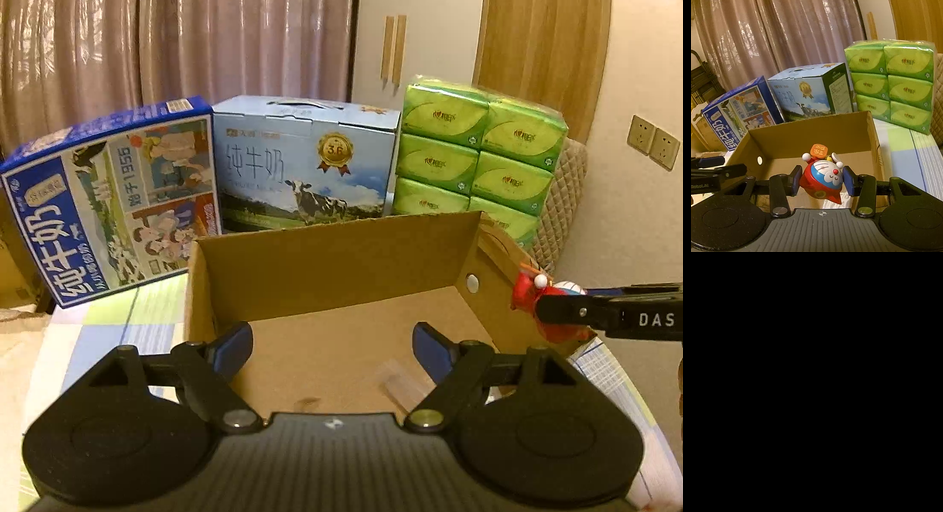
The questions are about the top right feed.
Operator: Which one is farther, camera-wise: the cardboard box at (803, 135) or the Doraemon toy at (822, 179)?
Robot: The cardboard box
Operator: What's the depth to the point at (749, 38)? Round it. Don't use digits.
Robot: One hundred twenty centimetres
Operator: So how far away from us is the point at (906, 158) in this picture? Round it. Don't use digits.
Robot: Thirty-one centimetres
